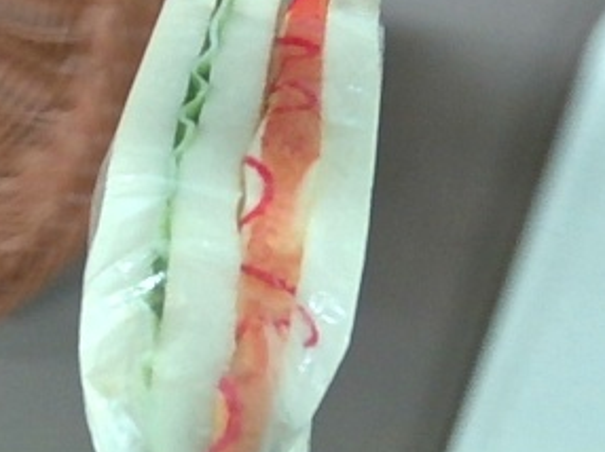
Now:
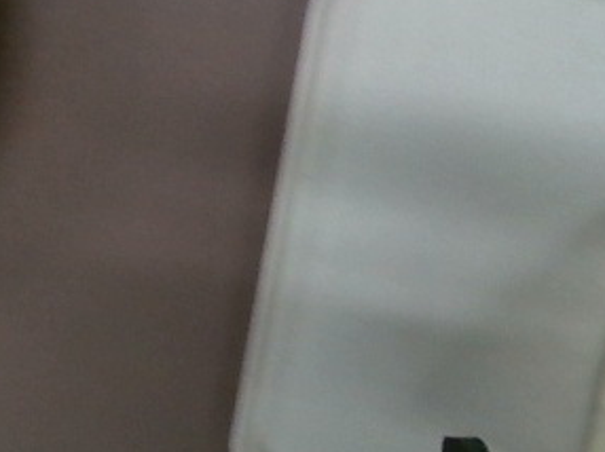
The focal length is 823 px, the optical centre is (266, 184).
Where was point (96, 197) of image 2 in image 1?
hidden
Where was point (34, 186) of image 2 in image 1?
hidden
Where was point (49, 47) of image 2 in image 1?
hidden
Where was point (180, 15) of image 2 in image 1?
[425, 39]
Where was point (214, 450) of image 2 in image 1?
out of view
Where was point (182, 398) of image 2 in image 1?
out of view
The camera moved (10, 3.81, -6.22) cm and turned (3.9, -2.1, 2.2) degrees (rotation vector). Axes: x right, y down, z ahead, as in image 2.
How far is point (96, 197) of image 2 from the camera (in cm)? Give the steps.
In image 1: hidden, so can't triangulate
Depth ≈ 37.5 cm
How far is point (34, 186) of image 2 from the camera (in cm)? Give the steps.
In image 1: hidden, so can't triangulate
Depth ≈ 37.9 cm
